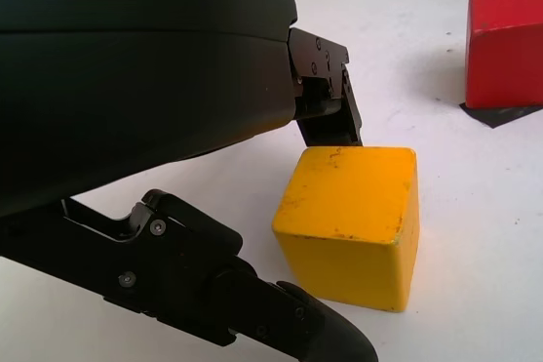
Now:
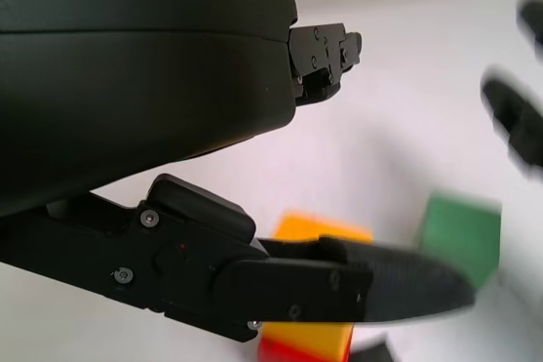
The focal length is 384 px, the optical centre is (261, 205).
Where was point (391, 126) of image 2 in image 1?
out of view
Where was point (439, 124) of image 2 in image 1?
out of view
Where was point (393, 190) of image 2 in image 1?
out of view
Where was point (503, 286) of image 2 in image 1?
out of view
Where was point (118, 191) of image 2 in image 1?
hidden
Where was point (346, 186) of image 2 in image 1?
out of view
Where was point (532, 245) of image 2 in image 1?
out of view
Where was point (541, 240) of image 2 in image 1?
out of view
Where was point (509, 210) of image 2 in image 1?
out of view
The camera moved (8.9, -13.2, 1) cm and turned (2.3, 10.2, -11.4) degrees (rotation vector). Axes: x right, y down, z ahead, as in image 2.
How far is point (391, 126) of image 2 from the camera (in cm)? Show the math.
Match in image 1: out of view, so can't triangulate
Depth by eye ≈ 39.5 cm
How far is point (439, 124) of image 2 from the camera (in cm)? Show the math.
Match in image 1: out of view, so can't triangulate
Depth by eye ≈ 39.3 cm
